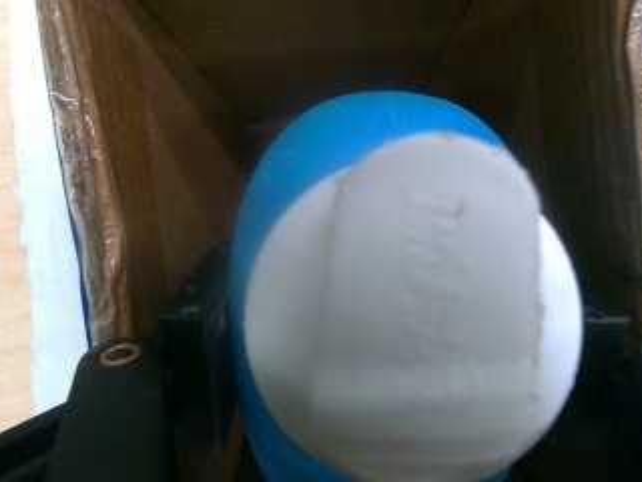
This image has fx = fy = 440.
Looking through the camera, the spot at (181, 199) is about 3.9 in away.
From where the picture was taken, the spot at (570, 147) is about 3.5 in away.
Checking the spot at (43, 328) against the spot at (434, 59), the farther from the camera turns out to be the spot at (43, 328).
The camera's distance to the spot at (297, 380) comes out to 2.4 in.
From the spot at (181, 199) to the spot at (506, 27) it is 3.6 in.
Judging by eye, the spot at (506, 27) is 4.3 in from the camera.
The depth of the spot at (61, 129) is 2.9 in.
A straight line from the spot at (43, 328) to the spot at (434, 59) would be 10.1 in long.
